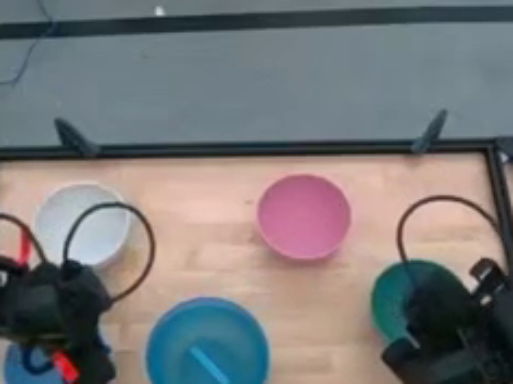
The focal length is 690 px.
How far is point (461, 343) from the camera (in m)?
0.735
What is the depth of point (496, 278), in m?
0.846
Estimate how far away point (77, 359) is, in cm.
82.0
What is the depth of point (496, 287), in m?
0.848
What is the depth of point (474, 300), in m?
0.851
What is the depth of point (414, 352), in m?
0.839
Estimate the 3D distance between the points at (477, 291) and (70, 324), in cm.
49.2
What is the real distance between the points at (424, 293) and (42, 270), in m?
0.474
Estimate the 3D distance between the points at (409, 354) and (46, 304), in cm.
43.0
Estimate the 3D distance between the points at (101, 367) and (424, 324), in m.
0.382
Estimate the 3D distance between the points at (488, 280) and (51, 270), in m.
0.544
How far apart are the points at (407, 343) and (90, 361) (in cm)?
38.1
